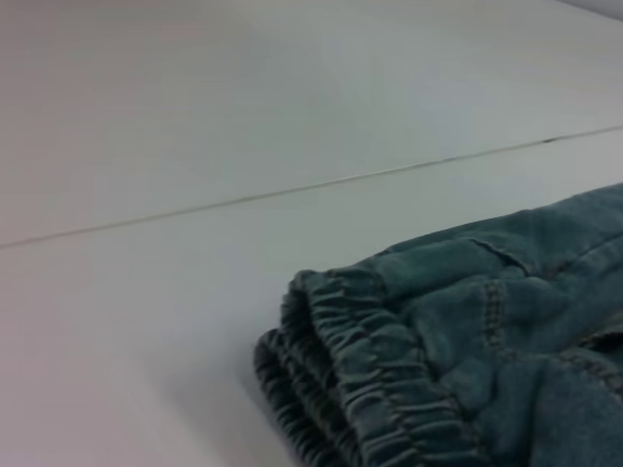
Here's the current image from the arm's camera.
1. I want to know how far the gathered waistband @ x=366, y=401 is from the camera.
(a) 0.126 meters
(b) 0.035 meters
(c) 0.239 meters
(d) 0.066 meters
(c)
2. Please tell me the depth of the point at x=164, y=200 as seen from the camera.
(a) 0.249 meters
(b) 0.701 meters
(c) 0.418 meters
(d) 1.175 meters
(c)
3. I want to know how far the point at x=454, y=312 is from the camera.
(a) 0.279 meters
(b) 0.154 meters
(a)
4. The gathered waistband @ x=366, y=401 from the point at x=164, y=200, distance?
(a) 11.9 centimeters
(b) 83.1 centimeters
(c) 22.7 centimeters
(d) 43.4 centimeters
(c)
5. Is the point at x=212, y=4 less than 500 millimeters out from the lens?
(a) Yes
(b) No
(b)
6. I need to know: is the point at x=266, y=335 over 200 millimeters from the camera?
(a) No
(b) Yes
(b)
